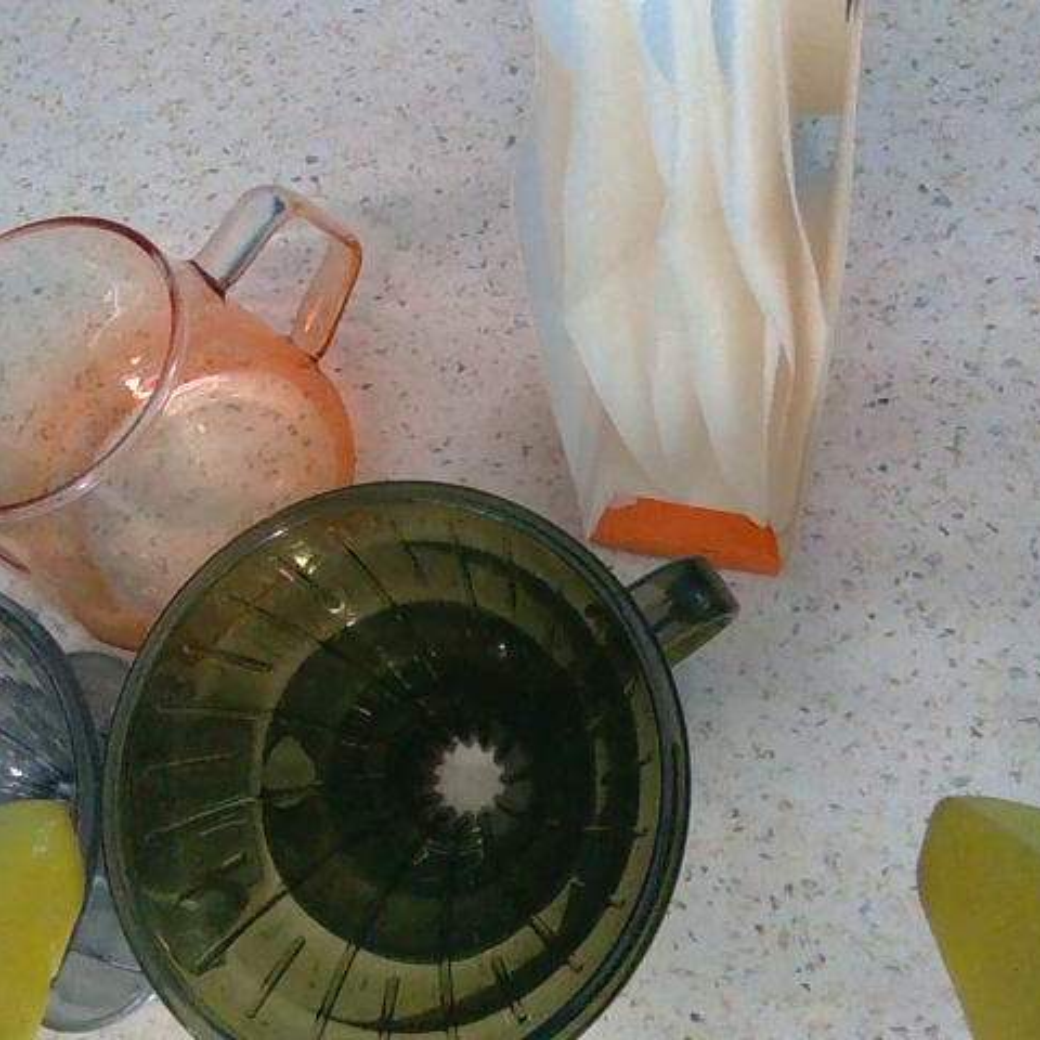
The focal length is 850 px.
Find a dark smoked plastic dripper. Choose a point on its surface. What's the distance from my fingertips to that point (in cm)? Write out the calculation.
Where the fingertips would meet: at (496, 843), depth ≈ 9.3 cm
Dark smoked plastic dripper: at (417, 781), depth ≈ 22.0 cm
Forward = object depth - fingertip depth = 22.0 - 9.3 = 12.7 cm
Right of the fingertips ≈ -1.9 cm
Down from the fingertips ≈ 3.1 cm
Straight-line distance = √(forward² + right² + down²) = √(12.7² + (-1.9)² + 3.1²) = 13.2 cm
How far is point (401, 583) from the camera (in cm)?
17.8
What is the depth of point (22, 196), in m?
0.321
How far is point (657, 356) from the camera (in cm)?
18.5
